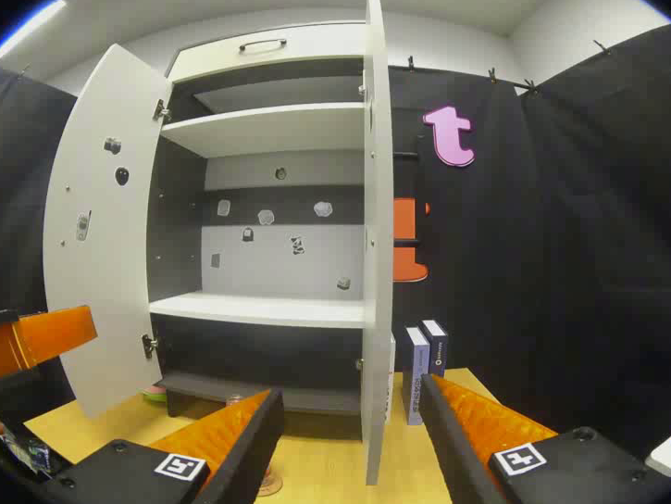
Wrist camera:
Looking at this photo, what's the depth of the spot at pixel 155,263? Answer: It's about 56.8cm away.
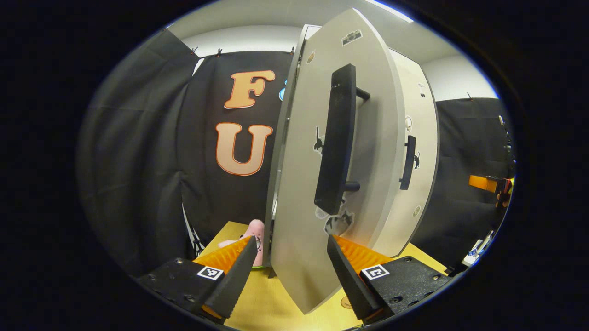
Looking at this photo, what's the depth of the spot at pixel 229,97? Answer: It's about 68.7cm away.
